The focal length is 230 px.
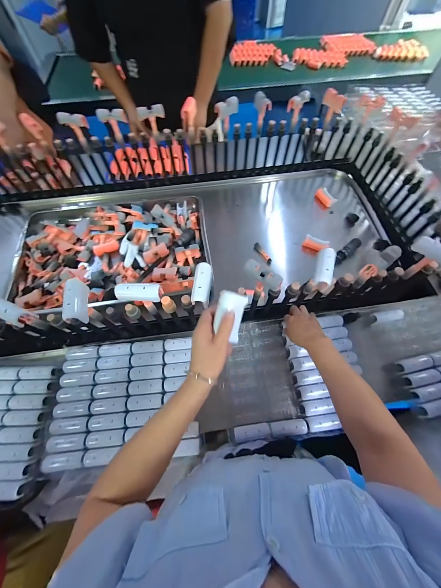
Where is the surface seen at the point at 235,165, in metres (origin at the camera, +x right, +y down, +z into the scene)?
(0.056, -0.487, 0.870)

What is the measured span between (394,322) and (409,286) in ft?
0.406

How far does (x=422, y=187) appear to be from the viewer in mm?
633

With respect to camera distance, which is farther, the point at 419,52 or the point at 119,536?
the point at 419,52

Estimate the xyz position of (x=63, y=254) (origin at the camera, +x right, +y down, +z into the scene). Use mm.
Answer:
(-495, -126, 726)

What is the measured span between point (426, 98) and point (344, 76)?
105.0 cm

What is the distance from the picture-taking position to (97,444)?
48.2 centimetres

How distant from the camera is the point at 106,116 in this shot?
665mm

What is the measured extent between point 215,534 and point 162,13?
124.1cm

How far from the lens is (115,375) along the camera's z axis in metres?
0.542

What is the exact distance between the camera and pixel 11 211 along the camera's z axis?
0.851 metres

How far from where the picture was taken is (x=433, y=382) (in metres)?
0.533

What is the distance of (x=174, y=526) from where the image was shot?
224 mm

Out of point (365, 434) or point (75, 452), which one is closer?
point (365, 434)

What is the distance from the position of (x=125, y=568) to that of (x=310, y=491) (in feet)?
0.603

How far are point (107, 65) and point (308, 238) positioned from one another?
105.9 cm

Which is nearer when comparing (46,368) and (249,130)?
(46,368)

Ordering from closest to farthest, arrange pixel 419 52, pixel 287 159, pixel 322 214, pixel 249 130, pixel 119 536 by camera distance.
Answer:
pixel 119 536 → pixel 249 130 → pixel 287 159 → pixel 322 214 → pixel 419 52

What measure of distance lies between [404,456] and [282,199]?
3.497 ft

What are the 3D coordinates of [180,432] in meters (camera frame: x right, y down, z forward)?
(-0.056, 0.194, 0.320)

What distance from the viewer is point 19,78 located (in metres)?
0.979

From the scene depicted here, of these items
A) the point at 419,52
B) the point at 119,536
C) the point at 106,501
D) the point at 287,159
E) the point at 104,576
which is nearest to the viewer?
the point at 104,576

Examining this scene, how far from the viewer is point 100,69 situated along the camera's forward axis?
91.5 cm
